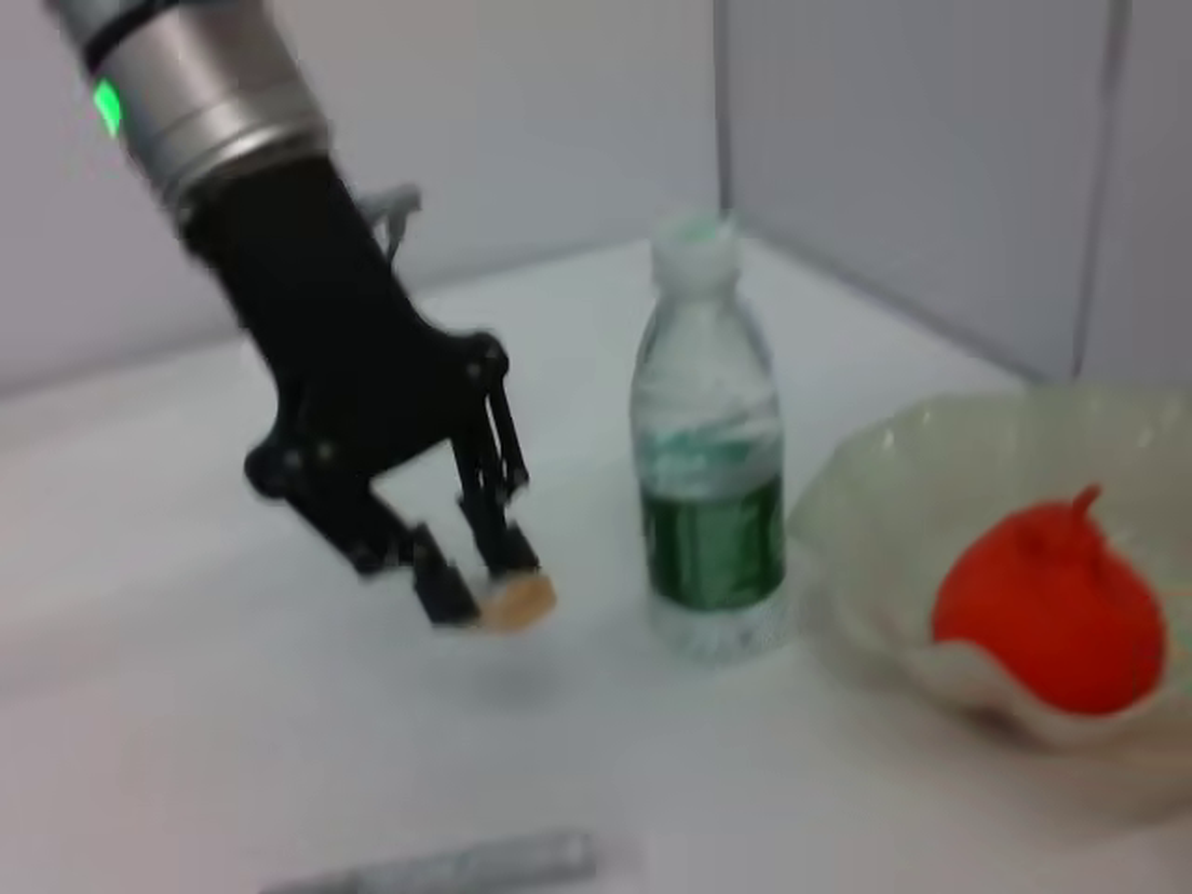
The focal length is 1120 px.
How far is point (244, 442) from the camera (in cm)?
69.8
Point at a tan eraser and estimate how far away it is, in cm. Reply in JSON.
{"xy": [528, 596], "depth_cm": 41.3}
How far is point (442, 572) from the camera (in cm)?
39.0
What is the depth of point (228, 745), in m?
0.467
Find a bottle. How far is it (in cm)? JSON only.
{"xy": [704, 414], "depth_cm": 42.3}
